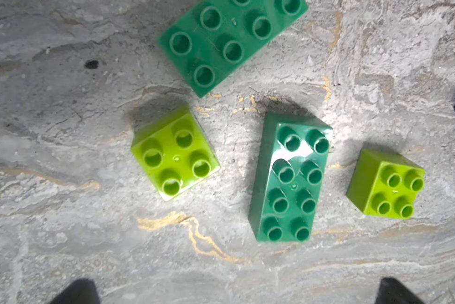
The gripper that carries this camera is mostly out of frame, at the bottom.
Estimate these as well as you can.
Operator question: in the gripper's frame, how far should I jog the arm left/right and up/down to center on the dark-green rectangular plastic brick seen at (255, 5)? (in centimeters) The gripper should go 0.7 centimeters to the right and 6.9 centimeters up.
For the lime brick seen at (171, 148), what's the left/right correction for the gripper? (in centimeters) Maybe 3.0 centimeters to the left.
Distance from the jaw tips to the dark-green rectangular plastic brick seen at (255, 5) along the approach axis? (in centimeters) 7.8 centimeters more.
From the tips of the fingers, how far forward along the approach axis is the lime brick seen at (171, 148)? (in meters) Looks like 0.060 meters.
